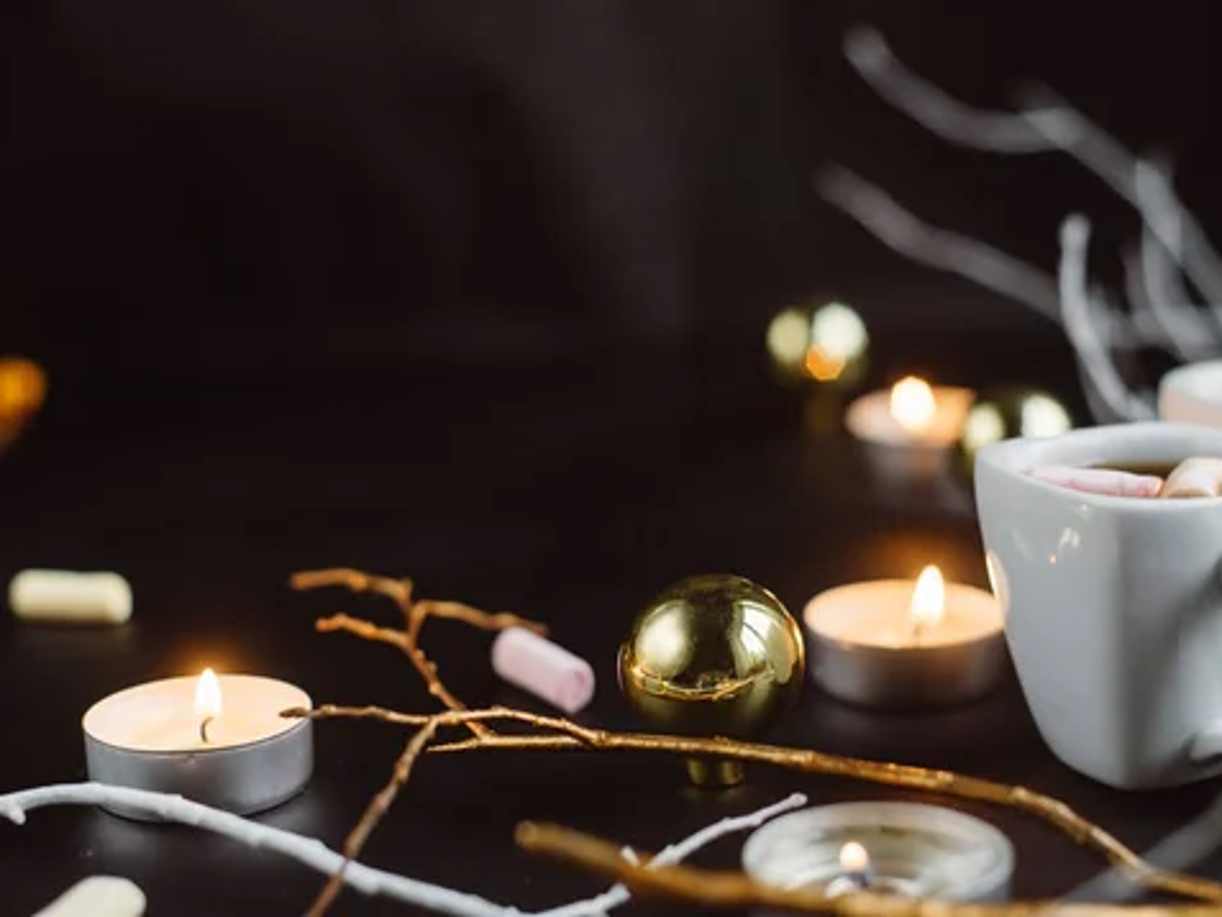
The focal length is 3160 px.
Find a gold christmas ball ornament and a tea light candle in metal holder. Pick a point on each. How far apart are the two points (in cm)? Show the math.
Gold christmas ball ornament: pixel (713, 664), depth ≈ 52.3 cm
Tea light candle in metal holder: pixel (882, 851), depth ≈ 49.1 cm
Offset across the image ≈ 3.8 cm
Depth offset = 52.3 - 49.1 = 3.2 cm
Straight-line distance = sqrt(offset across the image^2 + depth offset^2) = sqrt(3.8^2 + 3.2^2) = 5.0 cm
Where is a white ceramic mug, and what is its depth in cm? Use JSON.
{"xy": [1169, 605], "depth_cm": 50.5}
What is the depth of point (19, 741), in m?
0.555
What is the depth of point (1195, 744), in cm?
51.4
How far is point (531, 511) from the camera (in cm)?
69.1
